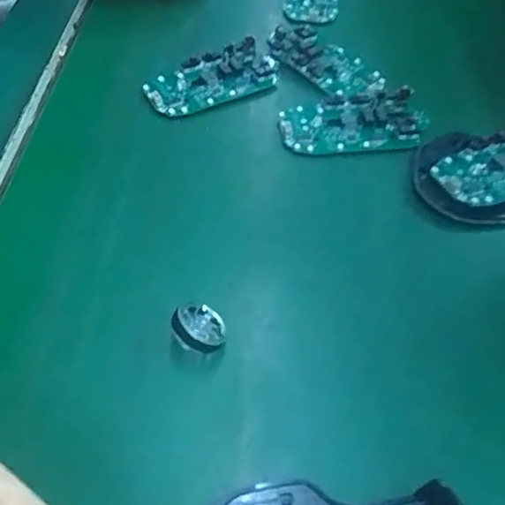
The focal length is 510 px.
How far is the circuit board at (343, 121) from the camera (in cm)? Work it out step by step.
Edge pixels: (280, 135), (425, 115)
Real span ≈ 9.5 cm
Span in pixels = √((425 - 280)² + (135 - 115)²) = 146 px
Distance = focal length × real span / span in pixels = 510 × 9.5 / 146 = 33.2 cm
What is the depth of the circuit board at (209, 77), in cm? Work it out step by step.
Edge pixels: (149, 103), (272, 58)
Real span ≈ 9.0 cm
Span in pixels = √((272 - 149)² + (103 - 58)²) = 131 px
Distance = focal length × real span / span in pixels = 510 × 9.0 / 131 = 35.0 cm
